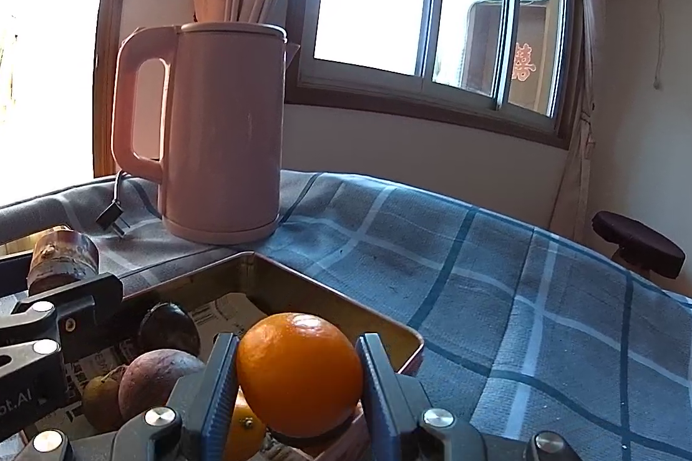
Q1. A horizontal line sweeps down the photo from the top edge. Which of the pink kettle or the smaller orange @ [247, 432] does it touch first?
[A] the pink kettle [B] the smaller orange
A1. A

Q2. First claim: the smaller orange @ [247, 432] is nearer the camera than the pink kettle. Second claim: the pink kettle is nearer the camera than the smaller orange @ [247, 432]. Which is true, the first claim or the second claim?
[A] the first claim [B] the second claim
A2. A

